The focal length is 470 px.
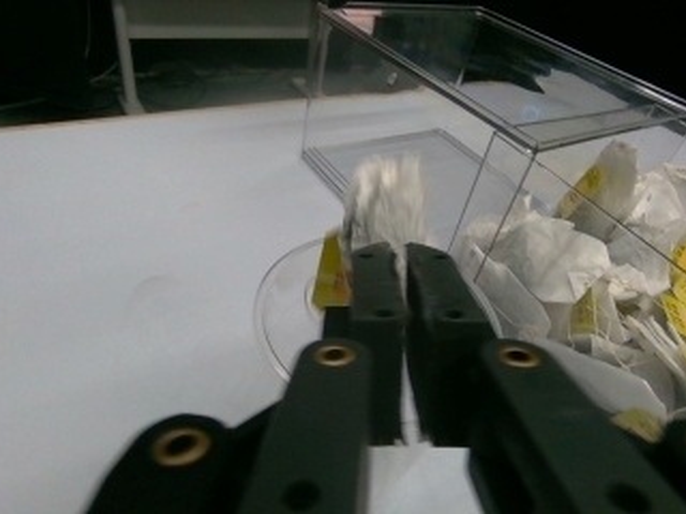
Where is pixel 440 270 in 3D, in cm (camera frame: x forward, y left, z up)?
(9.7, -2.0, -0.3)

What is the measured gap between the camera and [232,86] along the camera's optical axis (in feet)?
5.866

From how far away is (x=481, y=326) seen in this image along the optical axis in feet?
0.257

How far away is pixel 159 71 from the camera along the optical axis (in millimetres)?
1782

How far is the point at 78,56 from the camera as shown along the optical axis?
1.323 meters

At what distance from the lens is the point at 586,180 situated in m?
0.270

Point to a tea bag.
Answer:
(386, 202)

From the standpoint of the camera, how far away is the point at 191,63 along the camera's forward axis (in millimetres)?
1889

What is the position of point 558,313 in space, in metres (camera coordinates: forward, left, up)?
(0.211, -0.099, -0.026)

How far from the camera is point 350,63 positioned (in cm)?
28.1

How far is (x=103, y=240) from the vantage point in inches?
10.25

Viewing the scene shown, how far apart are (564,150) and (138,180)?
26.7cm

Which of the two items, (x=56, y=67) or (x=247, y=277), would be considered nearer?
(x=247, y=277)

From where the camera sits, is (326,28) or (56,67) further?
(56,67)

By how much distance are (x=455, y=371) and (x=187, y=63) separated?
2079 millimetres

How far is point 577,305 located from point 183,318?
188mm

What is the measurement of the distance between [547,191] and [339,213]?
13.1 cm

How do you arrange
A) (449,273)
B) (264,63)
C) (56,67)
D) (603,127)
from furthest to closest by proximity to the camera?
(264,63) → (56,67) → (603,127) → (449,273)
